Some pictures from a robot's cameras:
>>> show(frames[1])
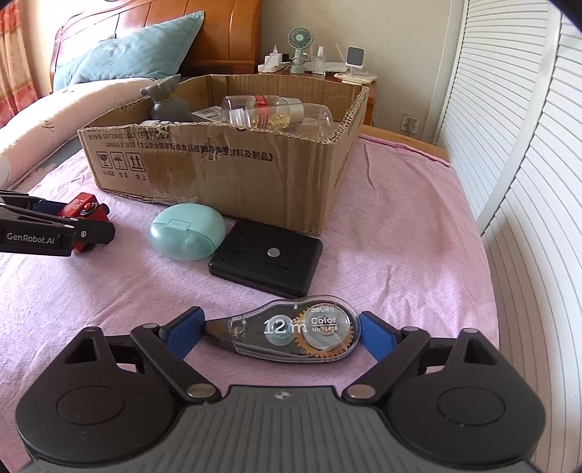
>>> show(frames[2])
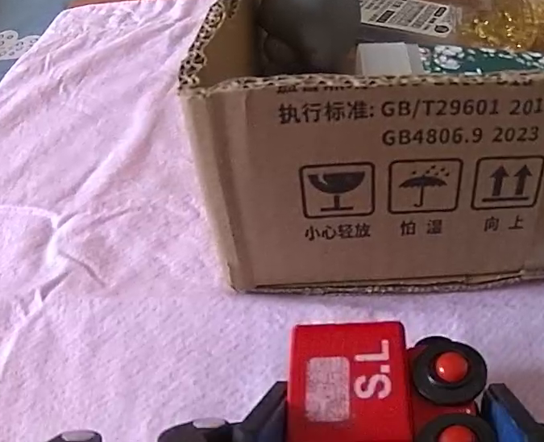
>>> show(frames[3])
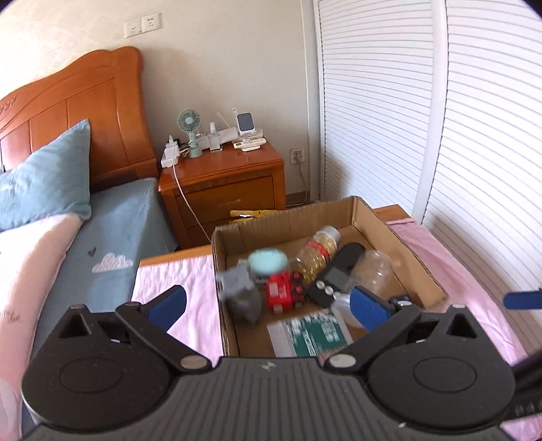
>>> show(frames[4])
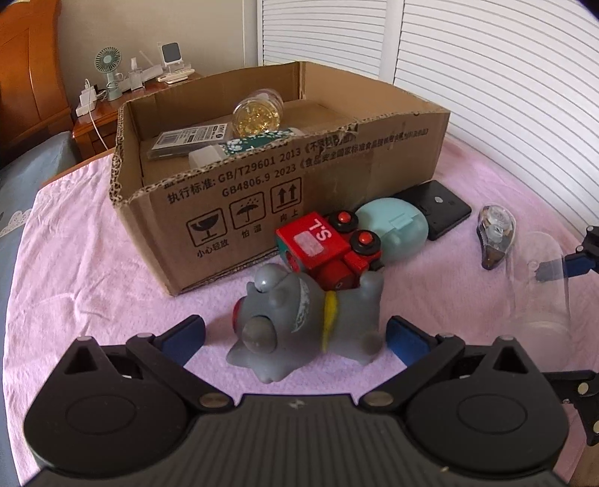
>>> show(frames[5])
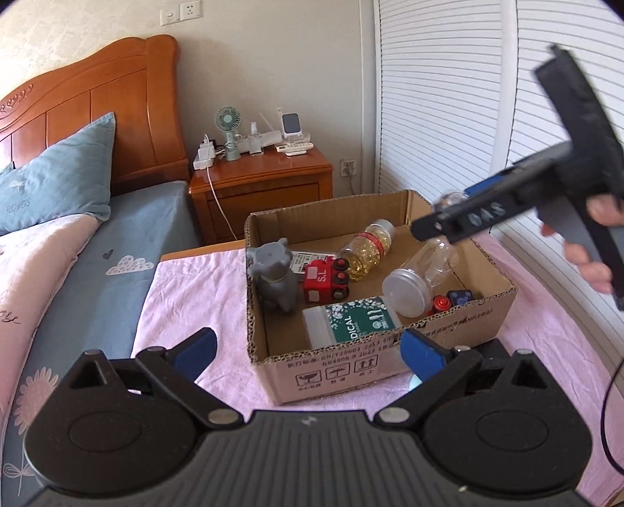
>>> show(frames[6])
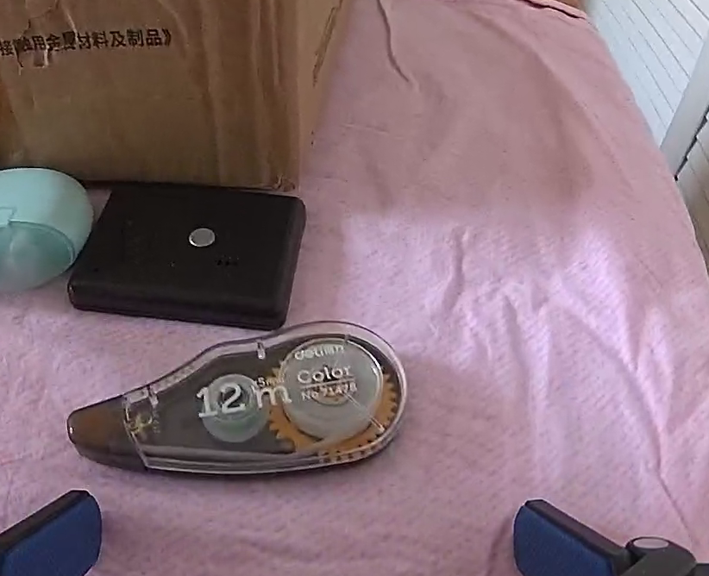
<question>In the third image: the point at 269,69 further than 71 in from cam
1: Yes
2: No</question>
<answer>2</answer>
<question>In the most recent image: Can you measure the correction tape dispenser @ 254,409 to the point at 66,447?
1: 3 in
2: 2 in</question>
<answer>2</answer>
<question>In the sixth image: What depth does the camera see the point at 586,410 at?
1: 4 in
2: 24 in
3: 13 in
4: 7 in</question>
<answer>4</answer>
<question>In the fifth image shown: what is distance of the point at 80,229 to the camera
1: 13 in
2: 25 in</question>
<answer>2</answer>
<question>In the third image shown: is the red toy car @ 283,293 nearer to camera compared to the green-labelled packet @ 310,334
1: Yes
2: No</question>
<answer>2</answer>
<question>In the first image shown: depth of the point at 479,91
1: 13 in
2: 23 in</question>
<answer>2</answer>
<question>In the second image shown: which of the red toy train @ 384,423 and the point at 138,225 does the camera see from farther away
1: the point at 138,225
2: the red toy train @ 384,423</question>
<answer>1</answer>
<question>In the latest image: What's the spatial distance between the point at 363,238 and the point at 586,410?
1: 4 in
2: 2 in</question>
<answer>1</answer>
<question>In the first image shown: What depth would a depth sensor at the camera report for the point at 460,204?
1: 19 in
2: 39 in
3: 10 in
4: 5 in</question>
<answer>3</answer>
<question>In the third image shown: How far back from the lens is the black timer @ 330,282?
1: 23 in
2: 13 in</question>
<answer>2</answer>
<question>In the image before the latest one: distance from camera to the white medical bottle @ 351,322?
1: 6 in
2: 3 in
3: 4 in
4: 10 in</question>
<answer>4</answer>
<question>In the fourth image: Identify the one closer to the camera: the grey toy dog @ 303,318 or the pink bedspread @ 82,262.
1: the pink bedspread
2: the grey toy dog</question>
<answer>2</answer>
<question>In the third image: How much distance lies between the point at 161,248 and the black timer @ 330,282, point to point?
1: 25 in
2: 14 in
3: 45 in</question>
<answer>1</answer>
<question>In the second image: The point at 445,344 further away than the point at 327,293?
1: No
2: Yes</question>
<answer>1</answer>
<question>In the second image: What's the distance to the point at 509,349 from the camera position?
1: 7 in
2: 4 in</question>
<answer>1</answer>
